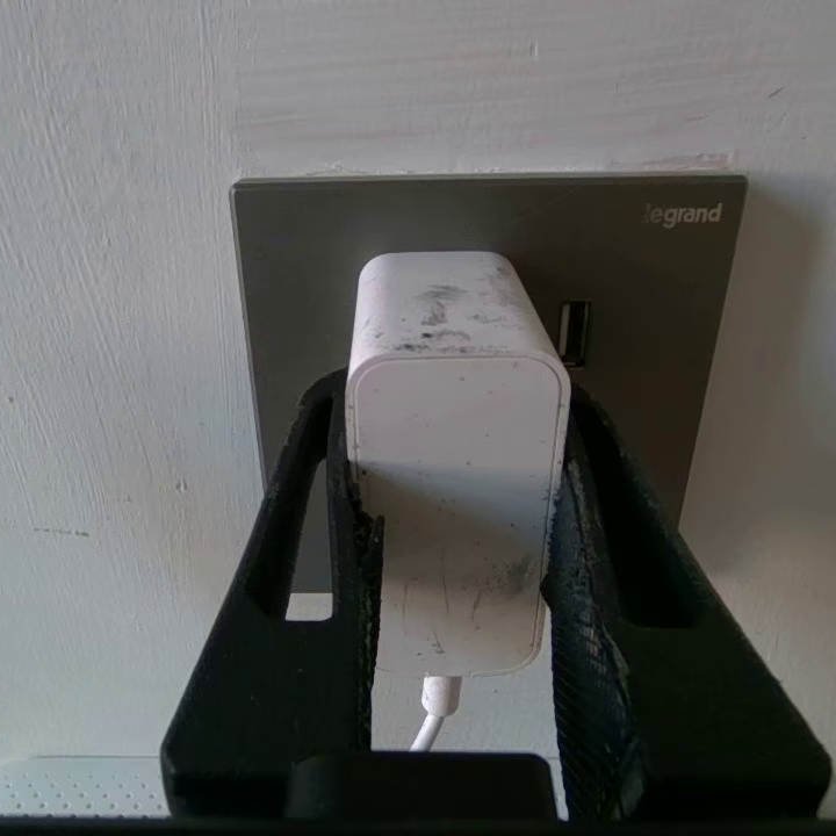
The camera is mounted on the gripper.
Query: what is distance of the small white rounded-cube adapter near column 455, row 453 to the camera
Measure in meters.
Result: The estimated depth of the small white rounded-cube adapter near column 455, row 453 from the camera is 0.106 m.
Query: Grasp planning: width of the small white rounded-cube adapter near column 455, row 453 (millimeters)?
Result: The span of the small white rounded-cube adapter near column 455, row 453 from edge to edge is 29 mm.
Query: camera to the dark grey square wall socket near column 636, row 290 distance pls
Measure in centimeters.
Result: The camera sees the dark grey square wall socket near column 636, row 290 at a depth of 13.7 cm.
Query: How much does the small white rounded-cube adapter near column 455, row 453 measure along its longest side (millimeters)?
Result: The object referred to as the small white rounded-cube adapter near column 455, row 453 is roughly 71 mm long.
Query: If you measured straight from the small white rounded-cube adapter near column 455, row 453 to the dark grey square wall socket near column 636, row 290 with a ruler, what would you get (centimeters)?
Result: The straight-line distance between the small white rounded-cube adapter near column 455, row 453 and the dark grey square wall socket near column 636, row 290 is 5.5 cm.
